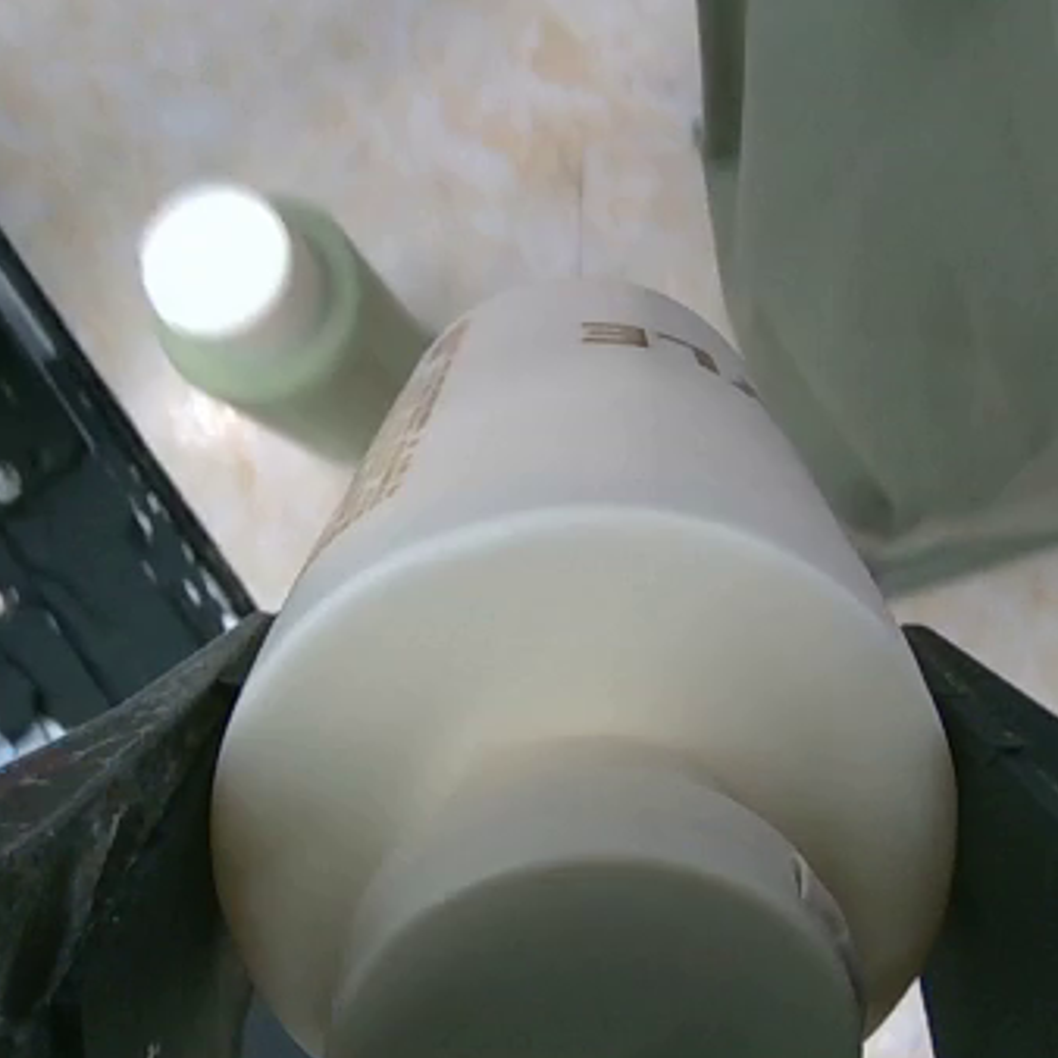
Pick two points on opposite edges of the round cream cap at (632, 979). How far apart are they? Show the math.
Physical size ≈ 3.8 cm
Edge pixels: (342, 979), (852, 979)
Size in pixels = 852 - 342 = 510 px
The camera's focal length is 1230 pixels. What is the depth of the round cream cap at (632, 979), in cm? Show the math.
Depth = focal length × physical size / size in pixels = 1230 × 3.8 / 510 = 9.2 cm
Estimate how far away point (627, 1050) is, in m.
0.093
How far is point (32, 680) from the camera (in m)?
0.494
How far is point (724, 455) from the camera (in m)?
0.130
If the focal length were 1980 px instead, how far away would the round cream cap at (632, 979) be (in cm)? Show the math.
Depth = focal length × physical size / size in pixels = 1980 × 3.8 / 510 = 14.8 cm
